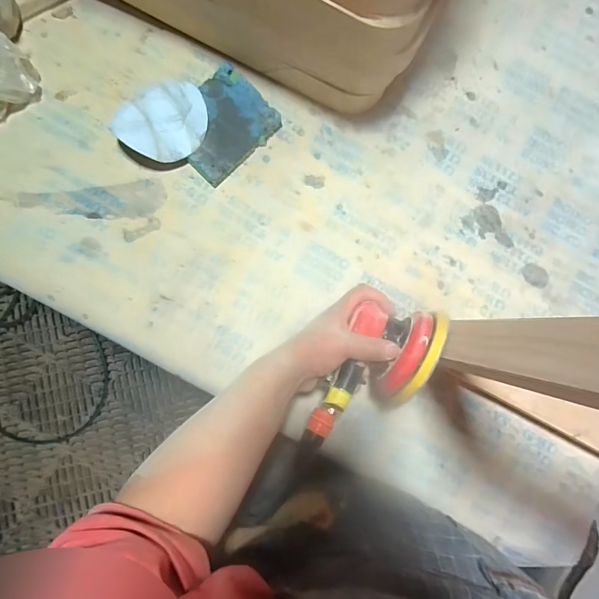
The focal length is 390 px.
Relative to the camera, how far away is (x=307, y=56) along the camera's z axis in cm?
44.0

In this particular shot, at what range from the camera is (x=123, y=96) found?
0.491m

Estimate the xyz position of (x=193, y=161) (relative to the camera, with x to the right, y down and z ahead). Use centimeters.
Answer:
(-13.0, -16.9, 47.4)

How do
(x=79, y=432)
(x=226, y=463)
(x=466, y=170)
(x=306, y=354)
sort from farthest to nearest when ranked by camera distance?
(x=79, y=432)
(x=466, y=170)
(x=306, y=354)
(x=226, y=463)

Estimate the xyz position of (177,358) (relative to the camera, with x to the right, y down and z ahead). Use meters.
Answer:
(-0.145, 0.070, 0.460)

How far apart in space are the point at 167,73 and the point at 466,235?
435mm

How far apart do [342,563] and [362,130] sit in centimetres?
47.7

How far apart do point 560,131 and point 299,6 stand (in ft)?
1.240

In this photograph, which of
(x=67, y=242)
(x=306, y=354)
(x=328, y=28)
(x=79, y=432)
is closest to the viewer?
(x=306, y=354)

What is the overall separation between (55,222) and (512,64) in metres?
0.624

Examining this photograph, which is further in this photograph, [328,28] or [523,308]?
[523,308]

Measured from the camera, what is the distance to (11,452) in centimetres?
123.2

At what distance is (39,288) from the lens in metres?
0.468

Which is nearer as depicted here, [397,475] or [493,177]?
[397,475]

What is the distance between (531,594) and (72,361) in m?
1.315

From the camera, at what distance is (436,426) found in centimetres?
46.8

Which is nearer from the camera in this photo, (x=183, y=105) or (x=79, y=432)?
(x=183, y=105)

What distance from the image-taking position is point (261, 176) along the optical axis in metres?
0.488

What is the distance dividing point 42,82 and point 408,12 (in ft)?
1.453

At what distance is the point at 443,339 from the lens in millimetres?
365

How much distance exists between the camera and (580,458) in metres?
0.481

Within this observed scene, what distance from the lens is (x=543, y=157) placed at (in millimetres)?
514

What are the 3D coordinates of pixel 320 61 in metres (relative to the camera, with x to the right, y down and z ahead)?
(0.023, -0.271, 0.440)
